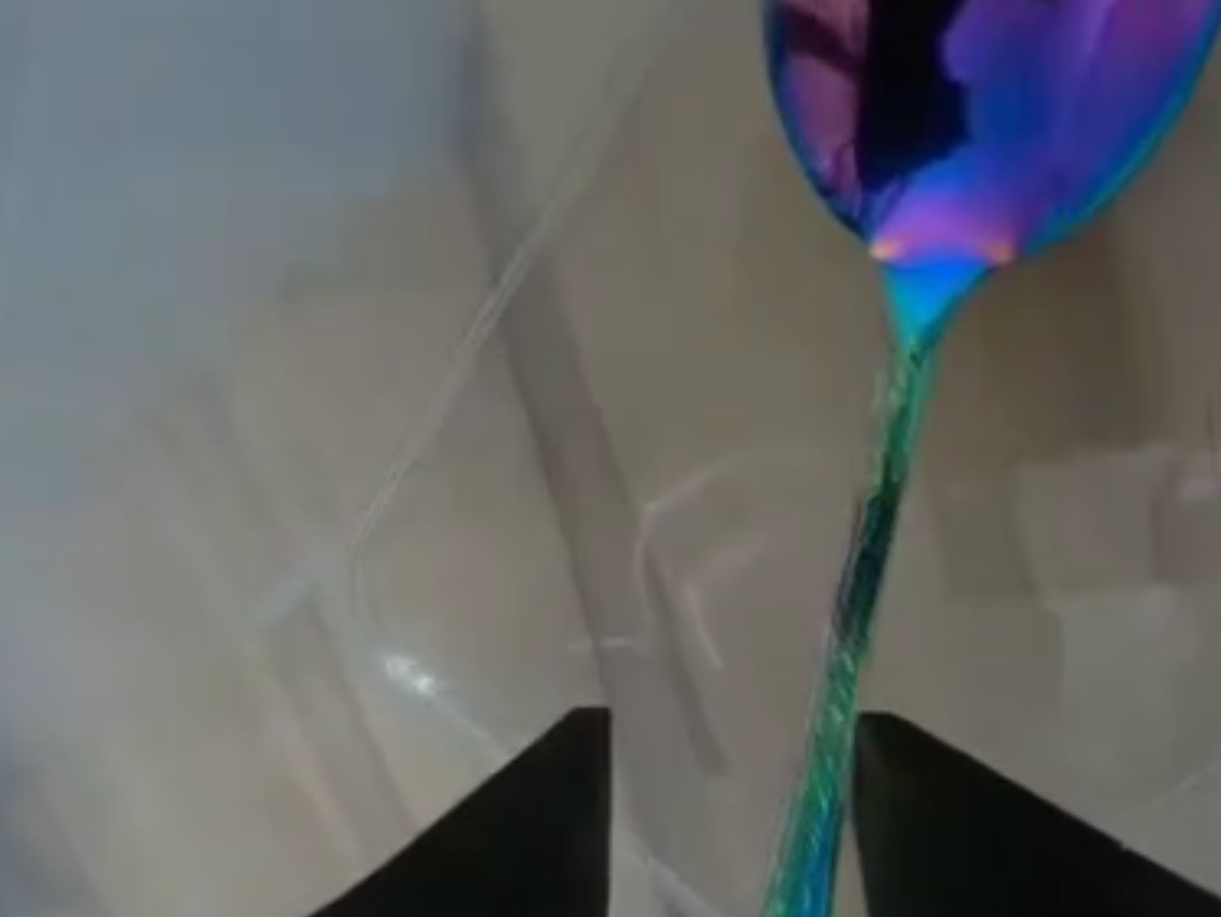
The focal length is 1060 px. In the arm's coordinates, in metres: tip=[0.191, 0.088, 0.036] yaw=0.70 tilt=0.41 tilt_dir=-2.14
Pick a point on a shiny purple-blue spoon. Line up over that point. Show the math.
Shiny purple-blue spoon: at (960, 119)
Where the gripper would land: (858, 582)
Offset right in the picture ≈ 0.011 m
Offset up in the picture ≈ 0.061 m
Picture right, in the arm's axes = (cos(yaw), sin(yaw)) = (cos(0.70), sin(0.70)) = (0.765, 0.644)
Picture up, in the arm's axes = (-sin(yaw), cos(yaw)) = (-0.644, 0.765)
Move = offset right × picture right + offset up × picture up = 0.011 × (0.765, 0.644) + 0.061 × (-0.644, 0.765) = (-0.031, 0.054) m
New position = tip + move = (0.191, 0.088) + (-0.031, 0.054) = (0.160, 0.142) m
Length of the move = √((-0.031)² + 0.054²) = 0.062 m
Lined up to begin with (within 0.02 m)? 0.062 ≥ 0.02, so no
